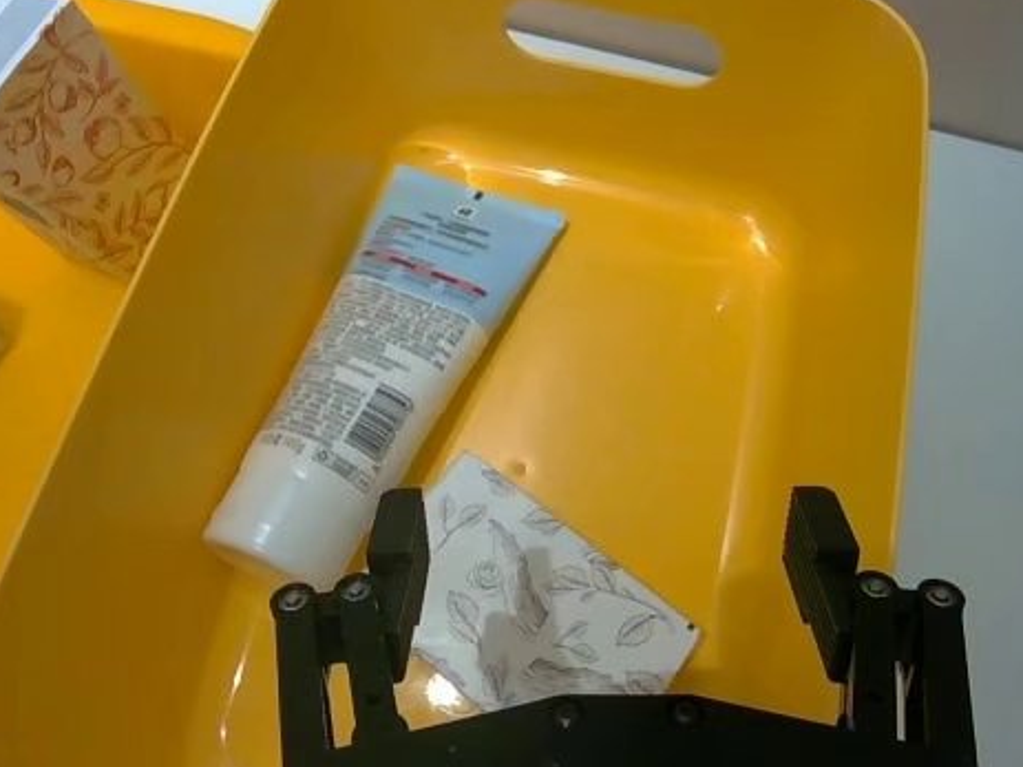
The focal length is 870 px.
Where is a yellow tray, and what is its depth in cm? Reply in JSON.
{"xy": [701, 354], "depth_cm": 34.7}
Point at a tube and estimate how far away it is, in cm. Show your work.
Position in the image: (447, 255)
Endpoints: (311, 340), (441, 411)
Apparent span = sqrt((441 - 311)**2 + (411 - 340)**2) = 148 px
True span ~ 5.5 cm
Distance = focal length * true span / apparent span = 870 * 5.5 / 148 = 32.3 cm
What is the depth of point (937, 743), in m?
0.128
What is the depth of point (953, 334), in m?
0.350
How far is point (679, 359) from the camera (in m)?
0.347
